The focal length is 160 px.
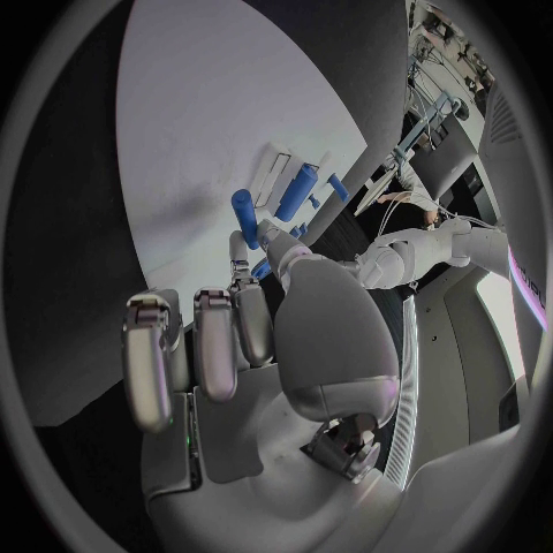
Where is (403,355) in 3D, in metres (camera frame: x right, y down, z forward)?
(1.958, 0.949, 1.693)

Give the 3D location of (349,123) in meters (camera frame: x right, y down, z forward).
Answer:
(0.107, -0.168, 0.159)

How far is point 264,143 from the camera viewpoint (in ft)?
0.373

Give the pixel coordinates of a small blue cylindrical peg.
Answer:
[245,214]

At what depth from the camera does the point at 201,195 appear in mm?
110

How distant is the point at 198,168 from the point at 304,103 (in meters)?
0.100

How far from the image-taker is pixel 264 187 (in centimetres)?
14.3

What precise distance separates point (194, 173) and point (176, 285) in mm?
122

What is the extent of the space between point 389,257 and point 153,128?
1.354ft

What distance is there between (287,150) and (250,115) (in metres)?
0.051

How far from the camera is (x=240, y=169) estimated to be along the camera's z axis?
12.0 centimetres

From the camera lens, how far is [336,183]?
0.234m

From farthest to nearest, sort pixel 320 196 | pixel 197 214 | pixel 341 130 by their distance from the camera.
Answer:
pixel 320 196
pixel 341 130
pixel 197 214

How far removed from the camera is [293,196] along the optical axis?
0.164m

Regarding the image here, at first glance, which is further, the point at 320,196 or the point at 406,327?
the point at 406,327

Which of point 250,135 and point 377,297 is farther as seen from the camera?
point 377,297

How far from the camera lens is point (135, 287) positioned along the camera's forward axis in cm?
12.1

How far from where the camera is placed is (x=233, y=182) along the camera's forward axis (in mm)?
126
